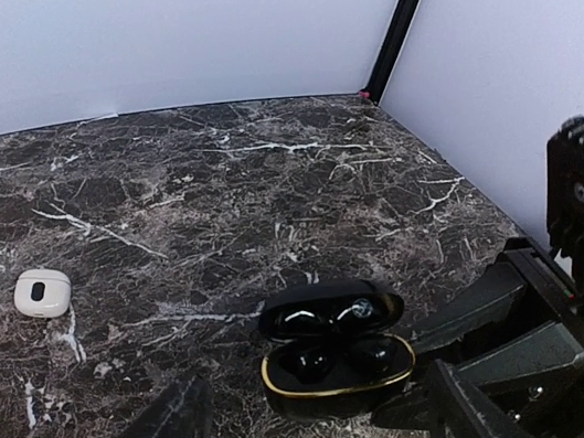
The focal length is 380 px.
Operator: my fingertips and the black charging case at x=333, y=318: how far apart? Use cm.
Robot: Approximately 3.6cm.
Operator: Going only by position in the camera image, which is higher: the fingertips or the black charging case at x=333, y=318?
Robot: The black charging case at x=333, y=318.
